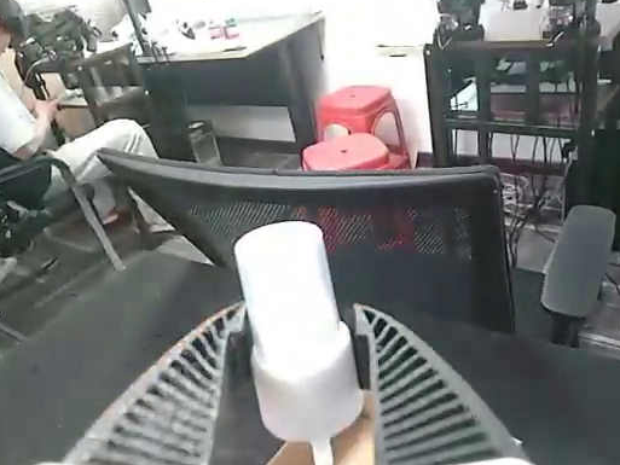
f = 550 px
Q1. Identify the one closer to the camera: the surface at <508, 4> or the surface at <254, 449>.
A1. The surface at <254, 449> is closest.

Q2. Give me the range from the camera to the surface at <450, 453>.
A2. Depth: 0.08 metres.

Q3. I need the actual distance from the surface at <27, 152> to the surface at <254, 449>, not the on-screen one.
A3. Straight line: 1.37 metres.

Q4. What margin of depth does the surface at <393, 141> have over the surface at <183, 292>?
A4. That's about 1.39 metres.

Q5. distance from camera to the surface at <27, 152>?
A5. The camera is 1.55 metres from the surface at <27, 152>.

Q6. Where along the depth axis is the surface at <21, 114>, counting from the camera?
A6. Around 1.54 metres.

